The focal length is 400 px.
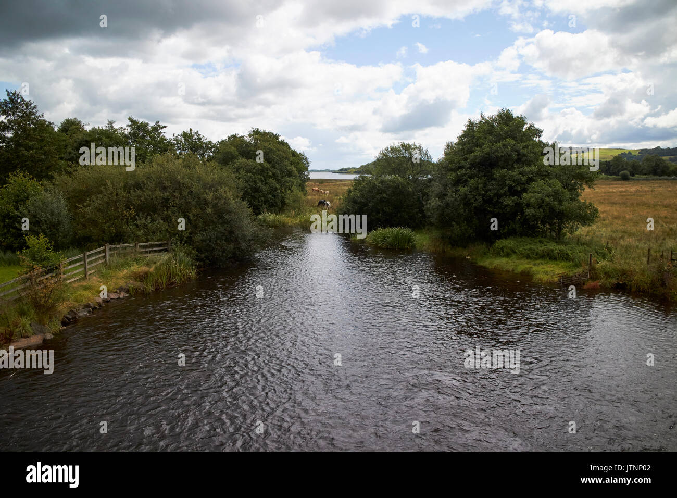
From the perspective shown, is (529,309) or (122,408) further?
(529,309)

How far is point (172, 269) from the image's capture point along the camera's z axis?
2520 centimetres

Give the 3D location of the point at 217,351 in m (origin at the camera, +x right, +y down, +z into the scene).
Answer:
(-4.56, 3.89, 14.95)

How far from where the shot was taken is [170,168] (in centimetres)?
2948

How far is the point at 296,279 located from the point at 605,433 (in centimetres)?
1944

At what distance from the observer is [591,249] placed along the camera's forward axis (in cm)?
2622

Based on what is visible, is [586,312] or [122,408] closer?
[122,408]

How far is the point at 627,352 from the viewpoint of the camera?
14617mm

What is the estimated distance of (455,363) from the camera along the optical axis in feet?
46.3

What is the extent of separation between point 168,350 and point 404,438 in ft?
31.2

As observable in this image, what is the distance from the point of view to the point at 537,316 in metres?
18.8

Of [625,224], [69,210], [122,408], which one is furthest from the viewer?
[625,224]

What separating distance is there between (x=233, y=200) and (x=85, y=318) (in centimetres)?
1473

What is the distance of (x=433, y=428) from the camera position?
33.8 ft

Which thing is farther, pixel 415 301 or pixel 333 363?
pixel 415 301

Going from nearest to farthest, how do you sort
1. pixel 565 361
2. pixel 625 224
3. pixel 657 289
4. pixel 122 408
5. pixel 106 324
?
pixel 122 408, pixel 565 361, pixel 106 324, pixel 657 289, pixel 625 224

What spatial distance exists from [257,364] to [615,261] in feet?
71.4

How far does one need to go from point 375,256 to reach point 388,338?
19297mm

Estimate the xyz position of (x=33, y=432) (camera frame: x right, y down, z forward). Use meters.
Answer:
(-7.65, 4.59, 9.93)

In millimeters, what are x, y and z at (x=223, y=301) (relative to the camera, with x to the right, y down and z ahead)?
(-6262, 2870, 21484)

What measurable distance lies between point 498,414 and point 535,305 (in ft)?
37.4

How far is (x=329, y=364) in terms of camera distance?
14.1m

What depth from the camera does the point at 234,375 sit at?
1310 cm
